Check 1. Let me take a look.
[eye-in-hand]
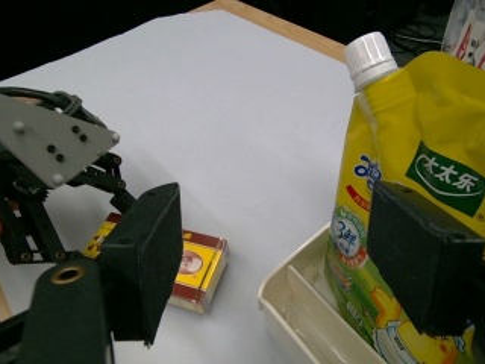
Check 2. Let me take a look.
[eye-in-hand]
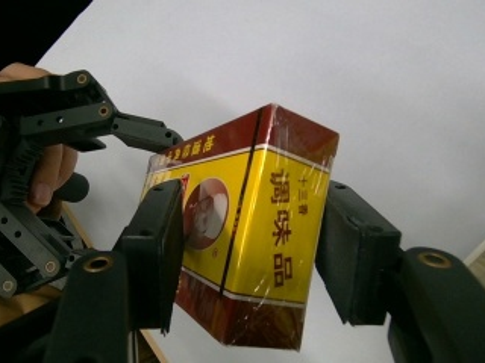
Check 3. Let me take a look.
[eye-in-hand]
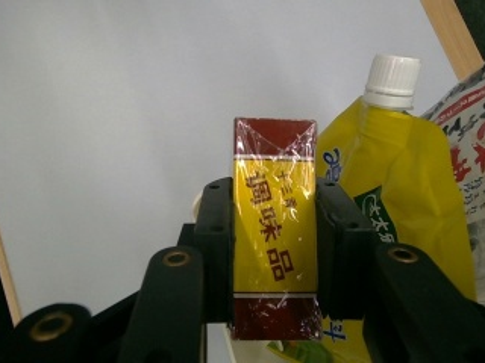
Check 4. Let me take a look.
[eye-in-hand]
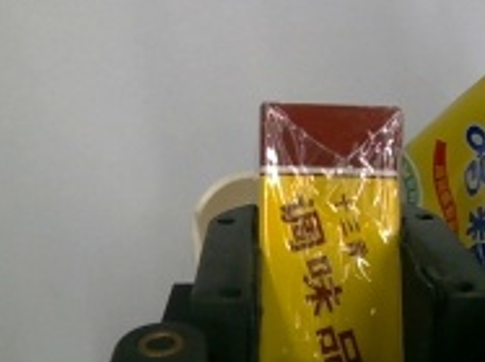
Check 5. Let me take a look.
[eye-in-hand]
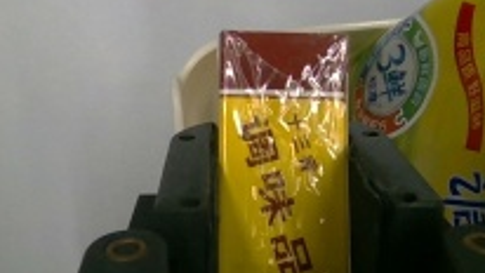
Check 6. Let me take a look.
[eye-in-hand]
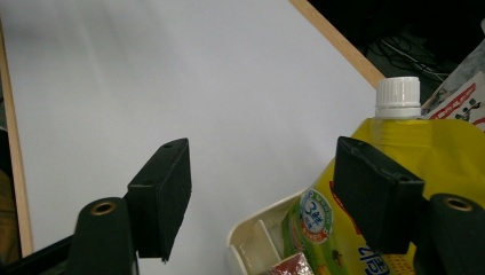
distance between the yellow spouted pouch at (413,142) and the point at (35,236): 31.5 cm
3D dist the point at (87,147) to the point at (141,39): 20.4 cm
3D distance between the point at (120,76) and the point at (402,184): 37.1 cm
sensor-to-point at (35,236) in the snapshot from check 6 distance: 23.3 cm
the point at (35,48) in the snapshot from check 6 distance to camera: 35.2 cm
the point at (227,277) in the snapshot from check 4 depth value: 7.8 cm
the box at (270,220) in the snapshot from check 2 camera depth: 8.9 cm
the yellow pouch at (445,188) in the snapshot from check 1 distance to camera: 13.4 cm
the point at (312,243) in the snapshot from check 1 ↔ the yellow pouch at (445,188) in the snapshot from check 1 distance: 13.3 cm
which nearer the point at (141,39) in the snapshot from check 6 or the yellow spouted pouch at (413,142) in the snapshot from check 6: the yellow spouted pouch at (413,142) in the snapshot from check 6
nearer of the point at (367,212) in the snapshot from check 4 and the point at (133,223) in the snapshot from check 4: the point at (367,212) in the snapshot from check 4
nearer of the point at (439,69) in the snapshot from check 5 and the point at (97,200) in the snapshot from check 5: the point at (439,69) in the snapshot from check 5
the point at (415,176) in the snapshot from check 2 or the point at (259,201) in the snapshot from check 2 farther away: the point at (415,176) in the snapshot from check 2
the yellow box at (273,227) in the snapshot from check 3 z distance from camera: 9.1 cm
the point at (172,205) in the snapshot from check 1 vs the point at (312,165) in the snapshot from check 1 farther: the point at (312,165) in the snapshot from check 1
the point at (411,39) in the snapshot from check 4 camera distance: 31.7 cm
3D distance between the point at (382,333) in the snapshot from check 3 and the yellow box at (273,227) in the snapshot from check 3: 3.6 cm
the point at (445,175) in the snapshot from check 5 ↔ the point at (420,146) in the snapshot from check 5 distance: 1.3 cm
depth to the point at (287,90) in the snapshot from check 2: 31.0 cm
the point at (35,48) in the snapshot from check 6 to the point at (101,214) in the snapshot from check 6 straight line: 41.4 cm
